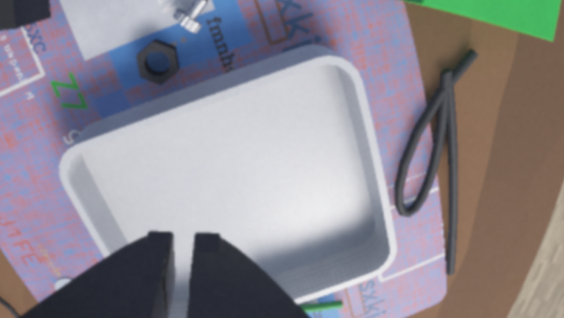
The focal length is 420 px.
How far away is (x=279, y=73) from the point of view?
0.605 feet

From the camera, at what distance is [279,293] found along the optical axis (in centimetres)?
9.5

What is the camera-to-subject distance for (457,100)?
0.240 m

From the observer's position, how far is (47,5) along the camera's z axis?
0.175 meters

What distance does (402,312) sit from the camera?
12.16 inches

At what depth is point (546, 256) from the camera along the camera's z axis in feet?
5.010

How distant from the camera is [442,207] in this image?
0.272 meters

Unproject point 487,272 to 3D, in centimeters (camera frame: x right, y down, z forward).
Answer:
(16.7, 9.3, 31.0)

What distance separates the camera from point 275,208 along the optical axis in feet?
0.806

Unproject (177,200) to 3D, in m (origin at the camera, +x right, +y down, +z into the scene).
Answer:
(-0.059, 0.024, 0.234)
